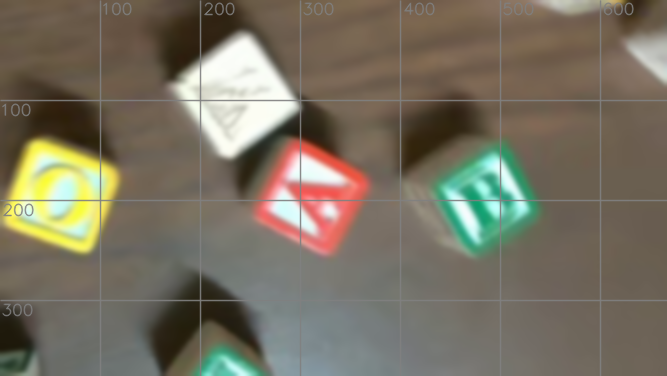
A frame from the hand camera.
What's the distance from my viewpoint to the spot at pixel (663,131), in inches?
12.6 in
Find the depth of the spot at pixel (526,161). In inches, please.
12.1 in
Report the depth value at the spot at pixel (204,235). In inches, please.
10.9 in
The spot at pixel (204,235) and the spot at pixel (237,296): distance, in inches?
1.0 in
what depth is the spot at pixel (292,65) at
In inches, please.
11.0 in
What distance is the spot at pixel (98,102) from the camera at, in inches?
10.4 in
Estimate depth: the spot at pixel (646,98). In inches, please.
12.5 in
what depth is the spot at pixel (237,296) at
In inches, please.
11.1 in
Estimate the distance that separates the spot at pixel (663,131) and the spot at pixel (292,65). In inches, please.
5.9 in
